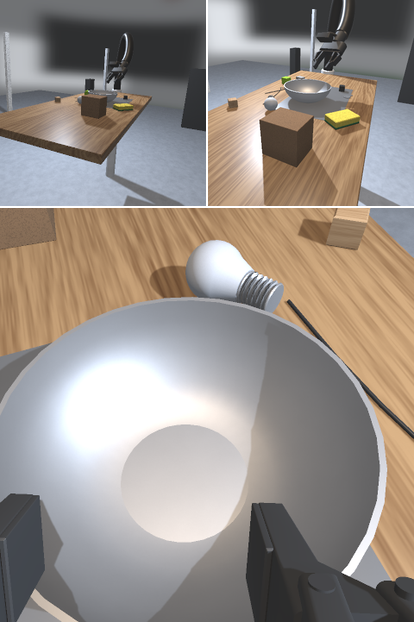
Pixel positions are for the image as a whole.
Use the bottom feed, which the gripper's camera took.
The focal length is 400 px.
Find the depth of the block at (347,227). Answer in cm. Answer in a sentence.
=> Seen from the camera, the block at (347,227) lies at a depth of 36.0 cm.
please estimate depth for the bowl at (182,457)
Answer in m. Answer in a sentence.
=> The bowl at (182,457) lies at roughly 0.250 m from the camera.
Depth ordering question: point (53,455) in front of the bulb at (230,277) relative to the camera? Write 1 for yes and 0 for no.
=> 1
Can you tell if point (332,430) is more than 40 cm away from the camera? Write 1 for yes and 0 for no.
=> 0
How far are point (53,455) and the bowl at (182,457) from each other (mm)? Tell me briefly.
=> Straight-line distance, point (53,455) to the bowl at (182,457): 77 mm.
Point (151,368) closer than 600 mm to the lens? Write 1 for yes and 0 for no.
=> 1
